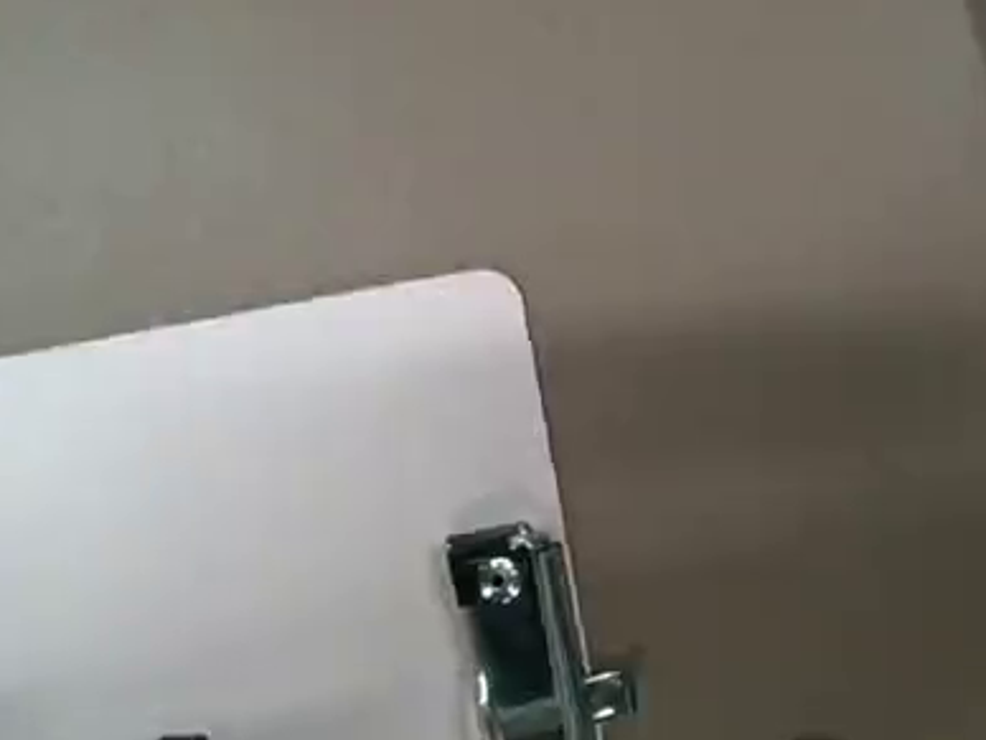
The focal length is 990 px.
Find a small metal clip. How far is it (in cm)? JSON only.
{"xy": [542, 700], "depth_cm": 24.8}
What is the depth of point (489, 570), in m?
0.24
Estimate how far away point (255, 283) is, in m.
0.23
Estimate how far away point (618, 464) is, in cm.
24.7
